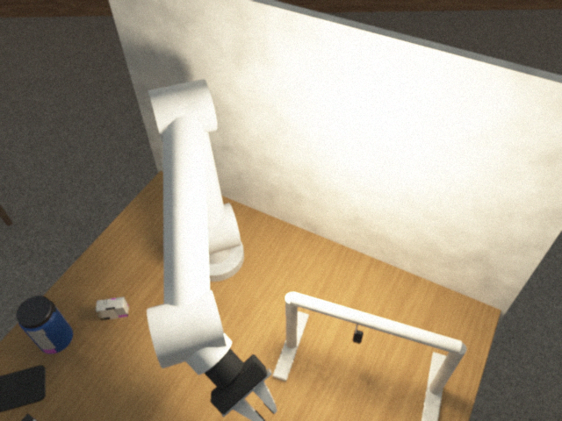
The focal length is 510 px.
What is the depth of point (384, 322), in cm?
91.4
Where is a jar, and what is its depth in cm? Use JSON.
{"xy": [44, 324], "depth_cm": 103.4}
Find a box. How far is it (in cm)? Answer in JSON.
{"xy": [111, 308], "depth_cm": 113.8}
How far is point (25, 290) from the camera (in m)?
2.073
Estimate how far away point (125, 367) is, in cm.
109.6
